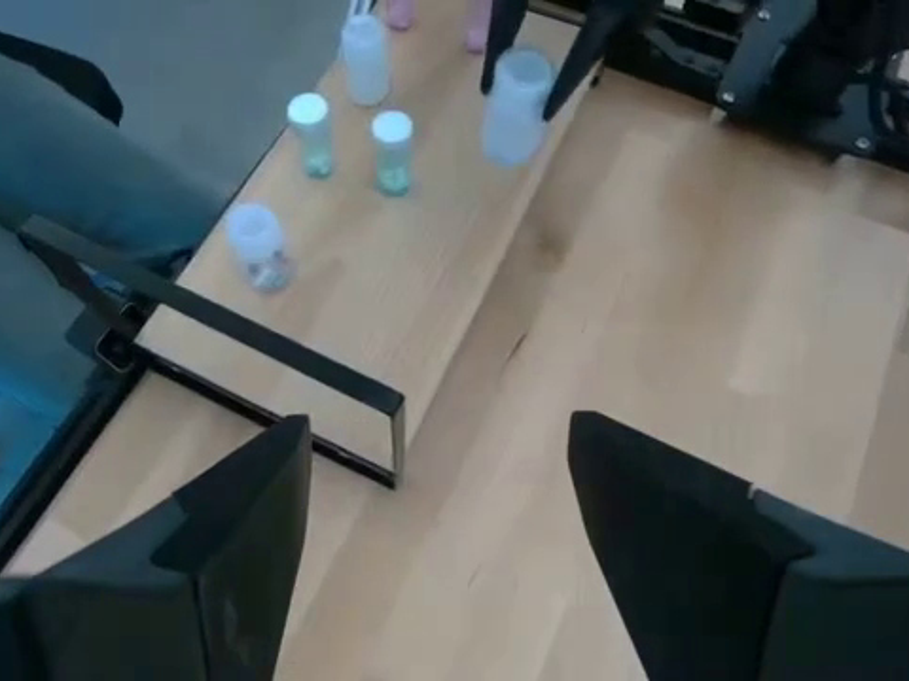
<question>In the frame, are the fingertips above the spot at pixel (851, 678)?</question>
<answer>Yes</answer>
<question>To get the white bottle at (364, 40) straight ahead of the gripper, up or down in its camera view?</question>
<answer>Up</answer>
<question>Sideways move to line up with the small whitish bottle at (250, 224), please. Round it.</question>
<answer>10 centimetres left</answer>
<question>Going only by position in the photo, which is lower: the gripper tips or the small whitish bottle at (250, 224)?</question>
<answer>The gripper tips</answer>
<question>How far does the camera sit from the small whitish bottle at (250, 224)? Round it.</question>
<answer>37 centimetres</answer>
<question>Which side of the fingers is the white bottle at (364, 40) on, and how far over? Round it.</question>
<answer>3 centimetres left</answer>
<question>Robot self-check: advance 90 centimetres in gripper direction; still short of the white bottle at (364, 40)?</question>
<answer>No</answer>
